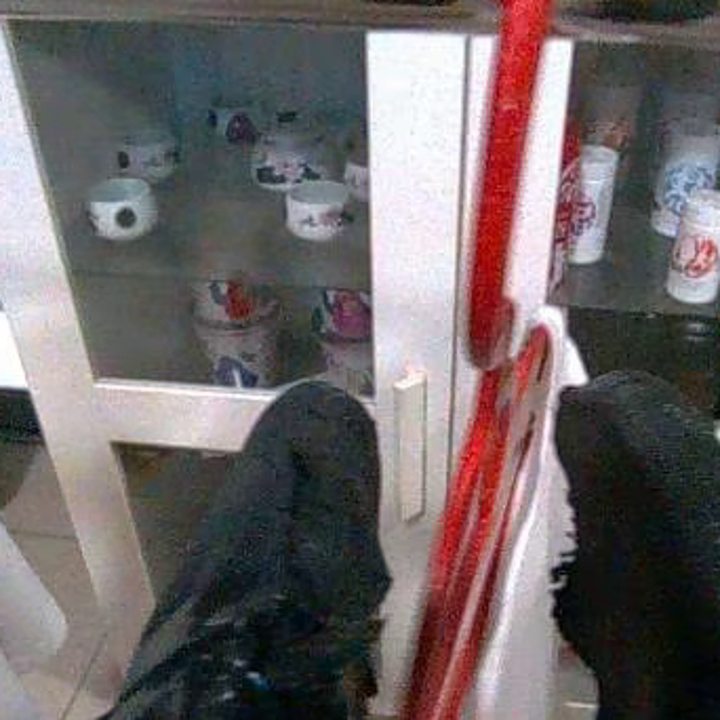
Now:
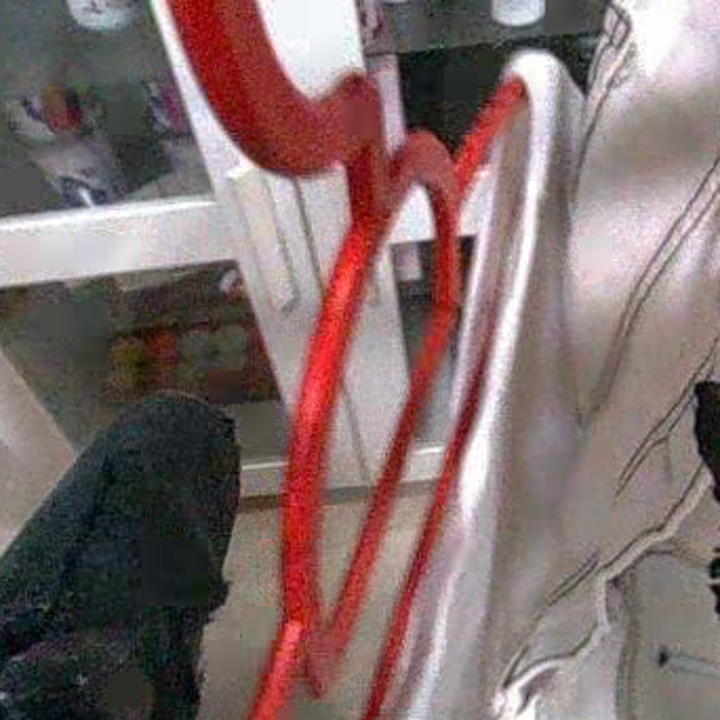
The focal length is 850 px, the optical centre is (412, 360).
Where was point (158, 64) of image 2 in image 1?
[343, 277]
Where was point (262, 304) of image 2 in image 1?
[389, 510]
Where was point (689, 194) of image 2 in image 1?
out of view
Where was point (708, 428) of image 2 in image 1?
on the gripper
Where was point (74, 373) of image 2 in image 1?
[178, 543]
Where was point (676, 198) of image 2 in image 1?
out of view
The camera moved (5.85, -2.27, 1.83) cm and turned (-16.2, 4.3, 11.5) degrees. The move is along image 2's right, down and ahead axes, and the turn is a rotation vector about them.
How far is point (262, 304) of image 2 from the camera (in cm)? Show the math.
Same point in image 1: (389, 510)
Lens distortion: small
With the camera's turn undone = (389, 510) rotated by (16.2, -4.3, -11.5) degrees = (332, 277)
Parallax in x = 332 − 262 = 70 px
Pixels from centre = 332 − 412 = -80 px
Depth = (focal length × move right − pixels from centre × move ahead) ÷ parallax = (850 × 5.85 − (-80) × 1.83) ÷ 70 = (4972.5 − (-146.4)) ÷ 70 = 5118.9 ÷ 70 = 73.1 cm
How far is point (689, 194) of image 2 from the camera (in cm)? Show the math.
Same point in image 1: out of view, so can't triangulate
Estimated depth ≈ 22.1 cm
